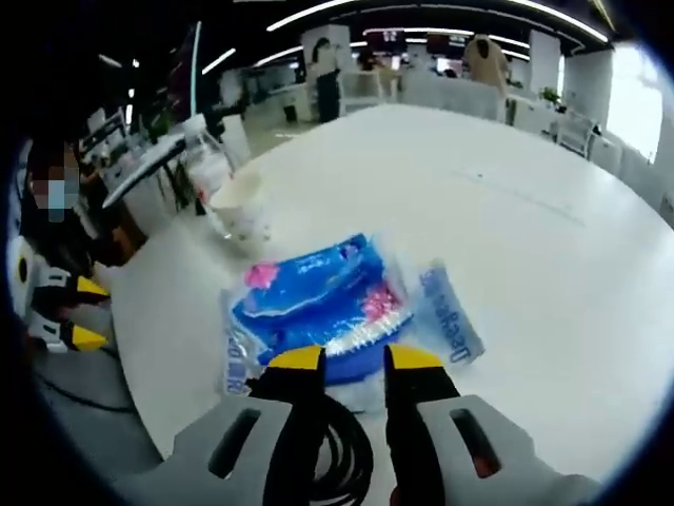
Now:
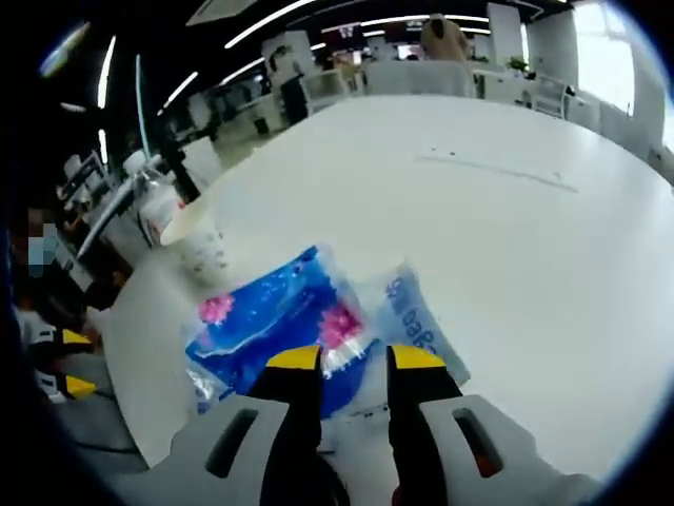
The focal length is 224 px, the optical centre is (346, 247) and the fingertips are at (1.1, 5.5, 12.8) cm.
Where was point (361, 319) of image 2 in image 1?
[400, 298]
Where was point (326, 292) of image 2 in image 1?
[376, 273]
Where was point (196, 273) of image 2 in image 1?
[238, 242]
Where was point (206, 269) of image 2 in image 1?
[252, 239]
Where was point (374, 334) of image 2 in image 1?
[409, 312]
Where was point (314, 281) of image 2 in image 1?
[369, 261]
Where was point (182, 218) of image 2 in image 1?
[233, 187]
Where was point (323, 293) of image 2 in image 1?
[373, 273]
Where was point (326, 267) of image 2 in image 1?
[379, 251]
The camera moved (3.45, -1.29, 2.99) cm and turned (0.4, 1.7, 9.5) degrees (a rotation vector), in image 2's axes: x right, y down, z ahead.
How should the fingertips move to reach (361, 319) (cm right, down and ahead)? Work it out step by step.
In image 1: (400, 298)
Lens distortion: small
Corrected for the turn = (400, 298) rotated by (-0.4, -1.7, -9.5) degrees = (401, 290)
Disparity in x = 401 - 361 = 40 px
Pixels from centre = 401 - 346 = 55 px
Depth = (focal length * move right - pixels from centre * move ahead) / disparity = (224 * 3.45 - 55 * 2.99) / 40 = (772.8 - 164.45) / 40 = 608.35 / 40 = 15.2 cm
Right of the camera ≈ 1.1 cm
Down from the camera ≈ 5.1 cm
From the fingertips = (right, down, depth) - fingertips = (1.1, 5.1, 15.2) - (1.1, 5.5, 12.8) = (0.0, -0.4, 2.4) cm
If I closed now, would that point be between the fingertips? no
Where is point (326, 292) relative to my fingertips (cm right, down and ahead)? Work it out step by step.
In image 1: (376, 273)
Lens distortion: small
Corrected for the turn = (376, 273) rotated by (-0.4, -1.7, -9.5) degrees = (373, 270)
Disparity in x = 373 - 326 = 47 px
Pixels from centre = 373 - 346 = 27 px
Depth = (focal length * move right - pixels from centre * move ahead) / disparity = (224 * 3.45 - 27 * 2.99) / 47 = (772.8 - 80.73) / 47 = 692.07 / 47 = 14.7 cm
Right of the camera = (x - centre x) * depth / focal length = (326 - 346) * 14.7 / 224 = -1.3 cm
Down from the camera = (y - centre y) * depth / focal length = (292 - 247) * 14.7 / 224 = 3.0 cm
From the fingertips = (right, down, depth) - fingertips = (-1.3, 3.0, 14.7) - (1.1, 5.5, 12.8) = (-2.4, -2.5, 1.9) cm
If I closed now, would that point be between the fingertips? no
